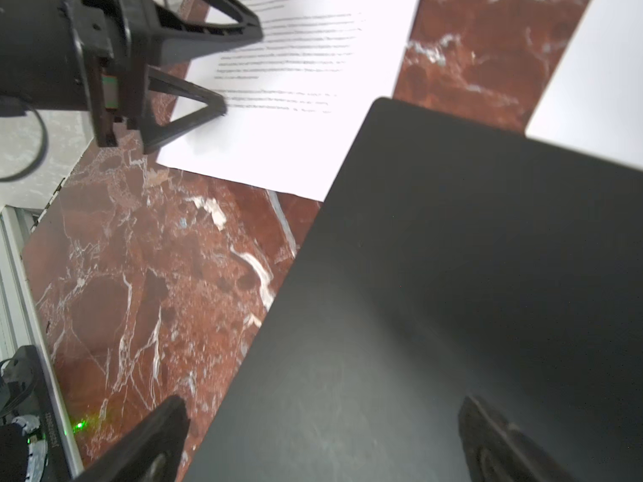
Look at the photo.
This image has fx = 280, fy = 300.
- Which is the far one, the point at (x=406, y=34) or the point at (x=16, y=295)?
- the point at (x=16, y=295)
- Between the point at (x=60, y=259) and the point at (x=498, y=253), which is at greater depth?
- the point at (x=60, y=259)
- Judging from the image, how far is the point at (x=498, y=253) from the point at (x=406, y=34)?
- 15.3 cm
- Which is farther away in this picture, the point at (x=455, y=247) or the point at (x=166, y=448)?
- the point at (x=455, y=247)
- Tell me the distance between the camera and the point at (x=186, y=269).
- 24.3 cm
